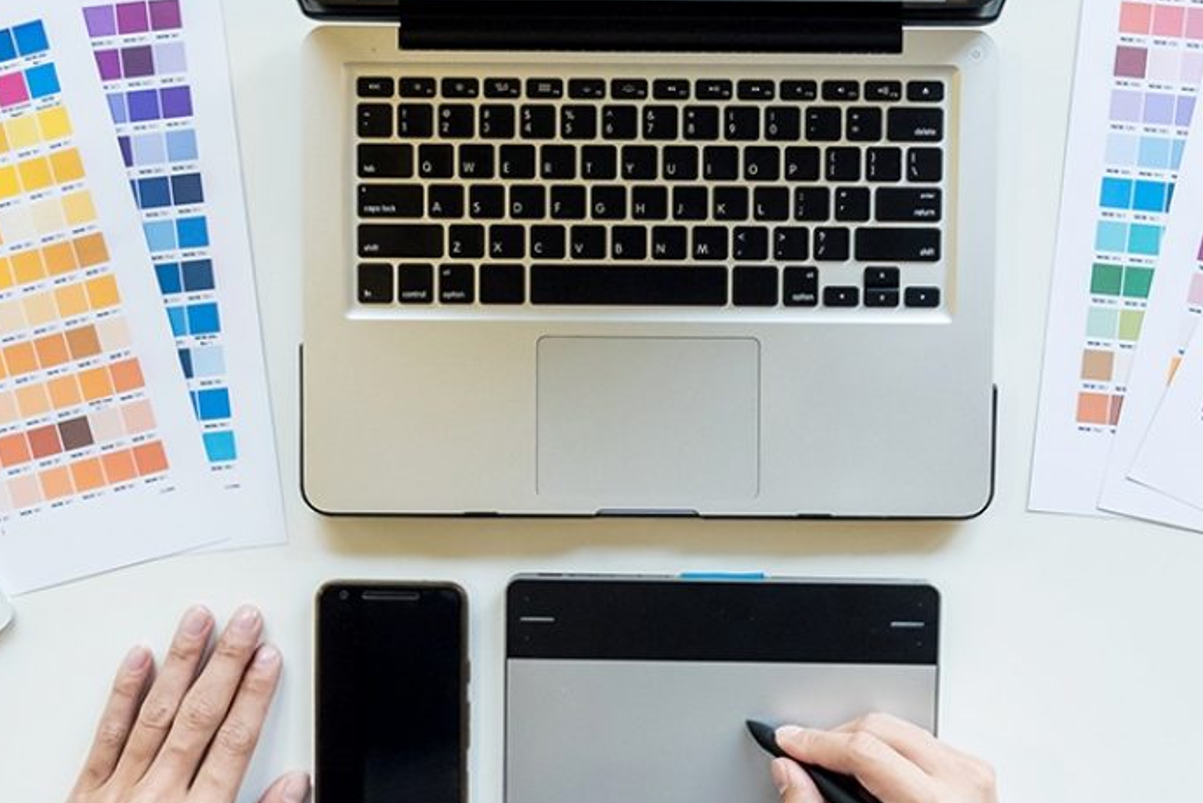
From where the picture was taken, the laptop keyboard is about seventy-five centimetres away.
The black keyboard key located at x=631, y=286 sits seventy-five centimetres from the camera.
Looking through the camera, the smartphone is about seventy-eight centimetres away.
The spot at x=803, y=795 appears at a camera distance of seventy-four centimetres.
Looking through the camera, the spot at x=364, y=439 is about seventy-six centimetres away.
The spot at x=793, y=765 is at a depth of seventy-four centimetres.
